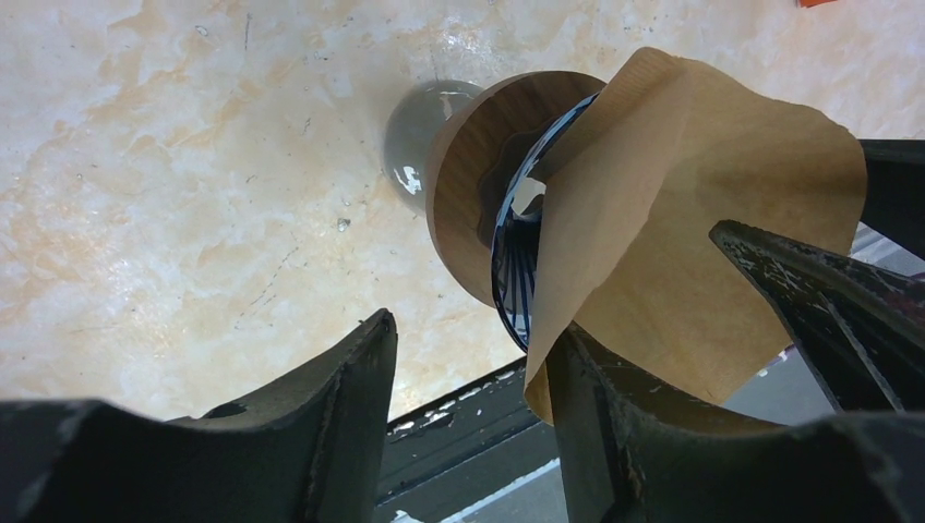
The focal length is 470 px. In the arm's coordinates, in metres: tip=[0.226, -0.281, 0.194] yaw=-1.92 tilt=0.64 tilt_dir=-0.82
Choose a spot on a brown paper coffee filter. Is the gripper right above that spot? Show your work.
Brown paper coffee filter: at (624, 223)
Where the gripper would land: (383, 211)
Error right in the picture ~ 0.024 m
Error up in the picture ~ 0.040 m (measured parallel to the ground, though from here the point appears below the landing spot)
Picture right, in the arm's axes = (cos(yaw), sin(yaw)) = (cos(-1.92), sin(-1.92)) = (-0.342, -0.940)
Picture up, in the arm's axes = (-sin(yaw), cos(yaw)) = (0.940, -0.342)
Move = error right * picture right + error up * picture up = 0.024 * (-0.342, -0.940) + 0.040 * (0.940, -0.342) = (0.029, -0.036) m
Goal = tip + move = (0.226, -0.281) + (0.029, -0.036) = (0.255, -0.317) m
Length of the move = sqrt(0.029**2 + (-0.036)**2) = 0.046 m
Lined up (within 0.02 m)? 0.046 >= 0.02, so no
